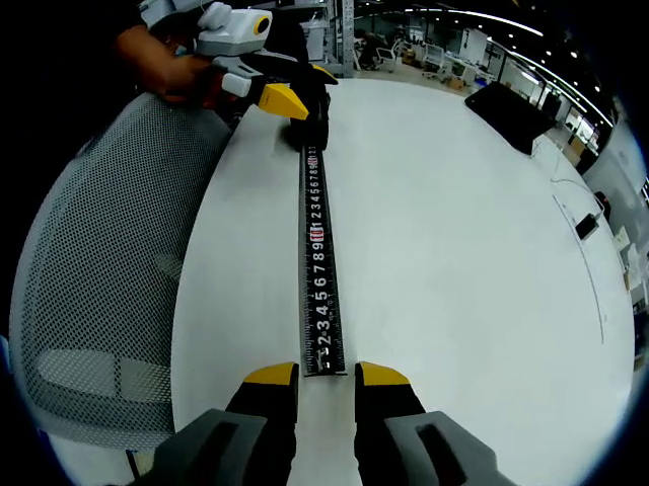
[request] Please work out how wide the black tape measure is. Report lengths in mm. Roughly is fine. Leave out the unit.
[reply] 24
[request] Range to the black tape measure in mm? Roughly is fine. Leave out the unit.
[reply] 139
